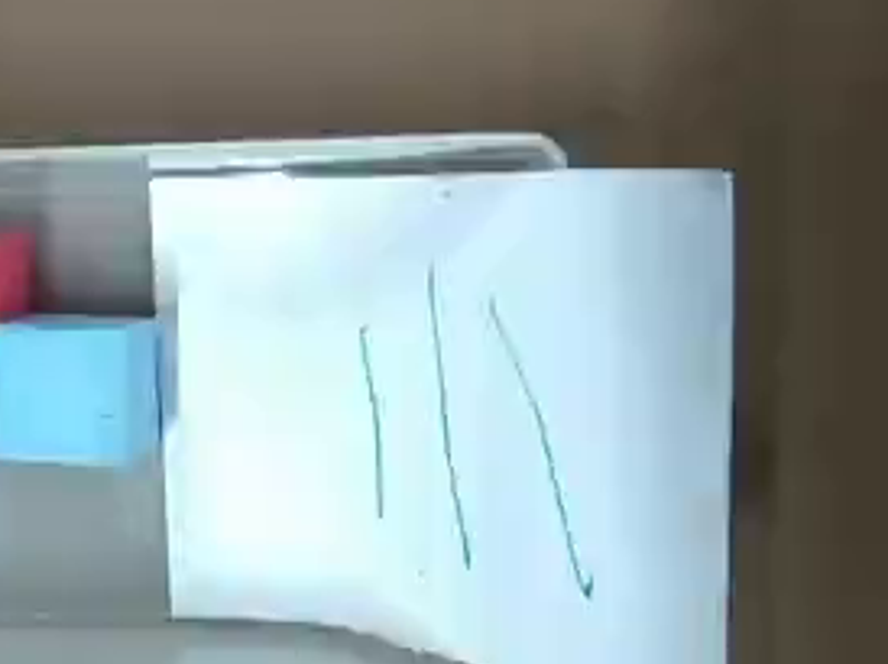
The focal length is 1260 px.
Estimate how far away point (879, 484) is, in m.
0.598
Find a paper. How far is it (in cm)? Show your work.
Position in the image: (452, 390)
Edges: (442, 179), (442, 652)
Span in the image = 652 - 179 = 473 px
True span ≈ 21.4 cm
Depth = focal length · true span / span in the image = 1260 · 21.4 / 473 = 57.0 cm
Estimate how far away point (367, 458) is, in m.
0.603
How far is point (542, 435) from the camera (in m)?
0.500
